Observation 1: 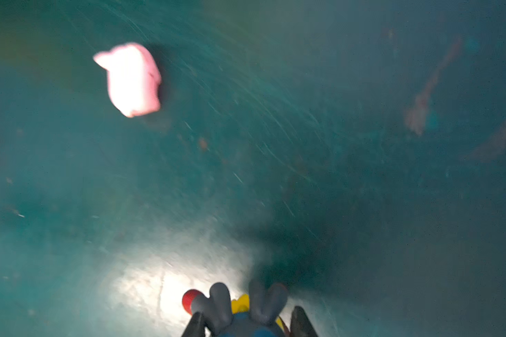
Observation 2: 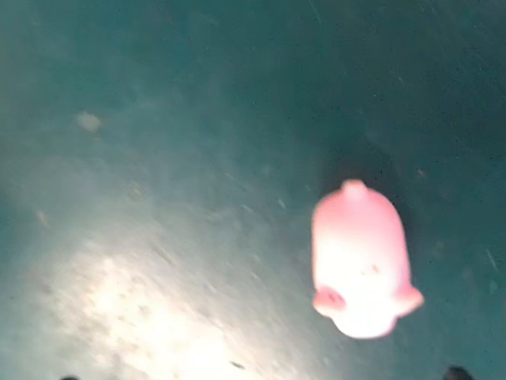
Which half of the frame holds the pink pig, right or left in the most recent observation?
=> Right
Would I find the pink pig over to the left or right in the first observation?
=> Left
